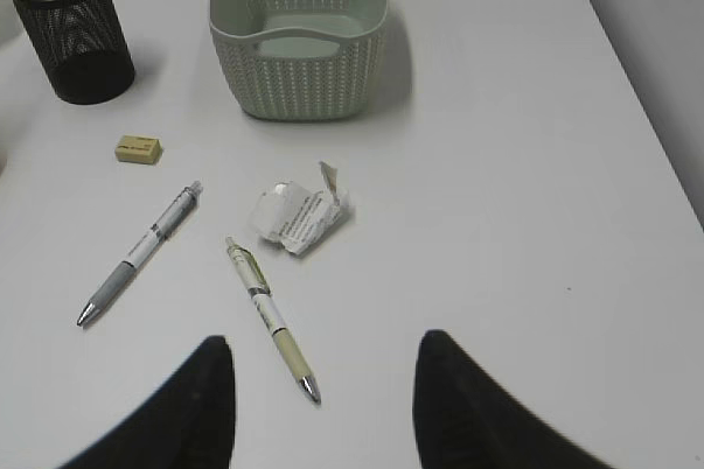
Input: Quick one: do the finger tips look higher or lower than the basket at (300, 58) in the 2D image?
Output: The finger tips are lower in the 2D image.
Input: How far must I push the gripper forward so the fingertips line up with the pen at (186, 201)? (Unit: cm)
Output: Looks like 33.2 centimetres.
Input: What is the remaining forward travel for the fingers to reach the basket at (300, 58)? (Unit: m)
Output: Roughly 0.384 metres.
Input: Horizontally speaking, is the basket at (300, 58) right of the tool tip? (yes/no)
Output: no
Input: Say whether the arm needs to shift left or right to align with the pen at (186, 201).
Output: Left for the pen at (186, 201).
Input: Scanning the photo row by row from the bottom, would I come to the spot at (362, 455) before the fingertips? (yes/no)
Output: Yes.
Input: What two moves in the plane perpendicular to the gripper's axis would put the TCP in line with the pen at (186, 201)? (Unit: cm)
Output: The gripper should go 10.5 centimetres to the left and 7.2 centimetres down.
